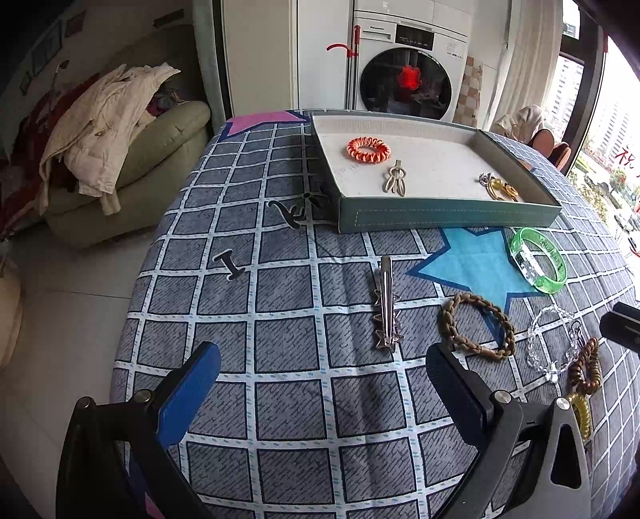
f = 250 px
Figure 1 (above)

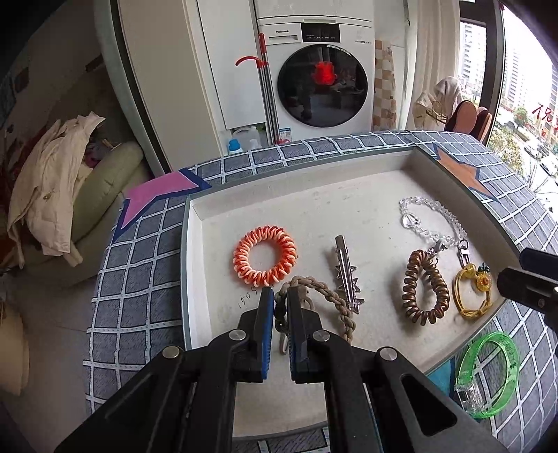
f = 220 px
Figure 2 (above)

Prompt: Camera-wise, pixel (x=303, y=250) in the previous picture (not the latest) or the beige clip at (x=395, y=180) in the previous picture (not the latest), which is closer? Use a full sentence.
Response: Of the two, pixel (x=303, y=250) in the previous picture (not the latest) and the beige clip at (x=395, y=180) in the previous picture (not the latest), the one nearest the camera is pixel (x=303, y=250) in the previous picture (not the latest).

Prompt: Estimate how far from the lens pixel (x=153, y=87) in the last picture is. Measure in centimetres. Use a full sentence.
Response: Pixel (x=153, y=87) in the last picture sits 56.9 cm from the camera.

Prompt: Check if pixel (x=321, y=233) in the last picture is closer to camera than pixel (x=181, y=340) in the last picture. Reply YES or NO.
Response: NO

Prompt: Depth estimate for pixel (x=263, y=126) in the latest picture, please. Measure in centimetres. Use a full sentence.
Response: The image puts pixel (x=263, y=126) in the latest picture at a depth of 109.8 cm.

